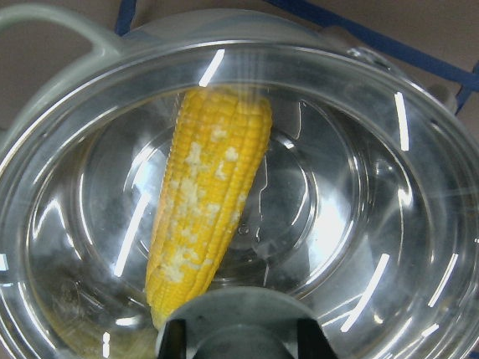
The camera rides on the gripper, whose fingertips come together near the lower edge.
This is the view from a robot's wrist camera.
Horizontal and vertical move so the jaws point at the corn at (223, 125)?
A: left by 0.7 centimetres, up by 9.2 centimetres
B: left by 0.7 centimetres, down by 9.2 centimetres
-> A: left by 0.7 centimetres, up by 9.2 centimetres
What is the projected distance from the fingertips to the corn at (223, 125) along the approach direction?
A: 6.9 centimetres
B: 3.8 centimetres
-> B: 3.8 centimetres
